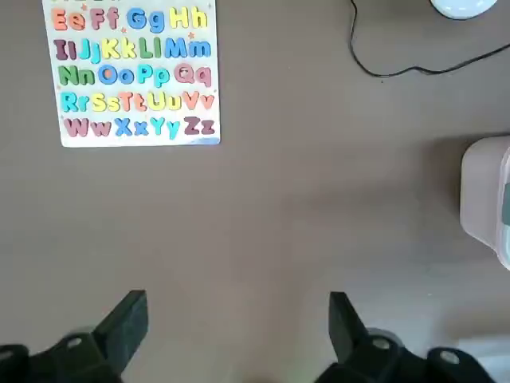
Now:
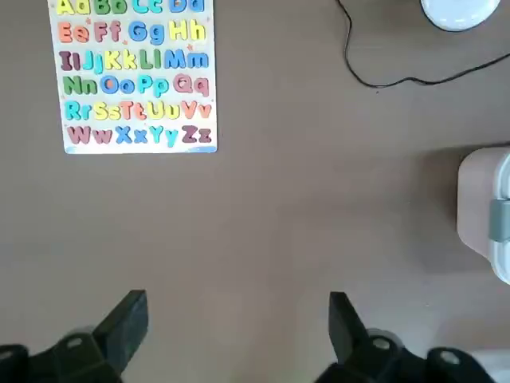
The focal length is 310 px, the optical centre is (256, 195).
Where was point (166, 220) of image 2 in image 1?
[168, 214]
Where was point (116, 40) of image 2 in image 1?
[114, 27]
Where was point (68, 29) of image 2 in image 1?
[63, 15]
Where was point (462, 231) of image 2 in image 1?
[465, 222]
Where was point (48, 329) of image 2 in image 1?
[48, 327]
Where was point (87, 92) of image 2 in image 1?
[84, 82]
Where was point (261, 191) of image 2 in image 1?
[265, 184]
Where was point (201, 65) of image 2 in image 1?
[203, 53]
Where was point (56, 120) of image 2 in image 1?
[52, 113]
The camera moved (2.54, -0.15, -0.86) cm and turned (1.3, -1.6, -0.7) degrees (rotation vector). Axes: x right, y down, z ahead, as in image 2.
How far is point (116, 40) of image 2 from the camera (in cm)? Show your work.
Same point in image 1: (114, 27)
Lens distortion: small
With the camera's turn undone = (114, 27) rotated by (-1.3, 1.6, 0.7) degrees = (128, 36)
Disparity in x = 128 - 116 = 12 px
Pixels from centre = 128 - 256 = -128 px
Depth = (focal length × move right - pixels from centre × move ahead) / disparity = (310 × 2.54 - (-128) × (-0.86)) / 12 = (787.4 - 110.08) / 12 = 677.32 / 12 = 56.4 cm
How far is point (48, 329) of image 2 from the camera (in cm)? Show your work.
Same point in image 1: (48, 327)
Lens distortion: small
With the camera's turn undone = (48, 327) rotated by (-1.3, 1.6, 0.7) degrees = (57, 330)
Disparity in x = 57 - 48 = 9 px, too small to triangulate
Depth ≈ 67.5 cm
